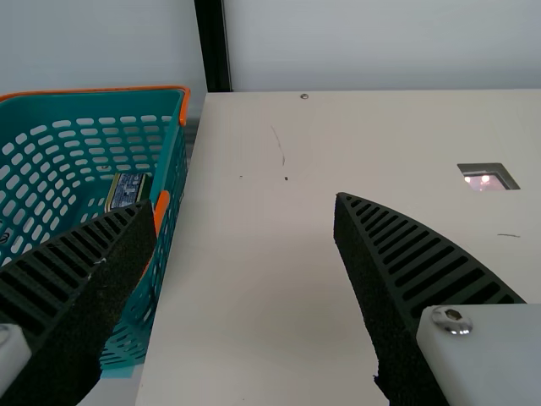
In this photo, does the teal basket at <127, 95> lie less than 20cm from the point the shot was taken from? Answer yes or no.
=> no
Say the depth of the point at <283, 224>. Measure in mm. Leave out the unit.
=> 396
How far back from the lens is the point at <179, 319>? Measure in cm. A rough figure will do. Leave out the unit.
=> 32
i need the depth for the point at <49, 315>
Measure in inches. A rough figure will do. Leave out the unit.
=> 3
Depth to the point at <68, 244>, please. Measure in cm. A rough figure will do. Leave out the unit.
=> 10
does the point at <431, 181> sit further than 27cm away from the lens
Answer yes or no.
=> yes
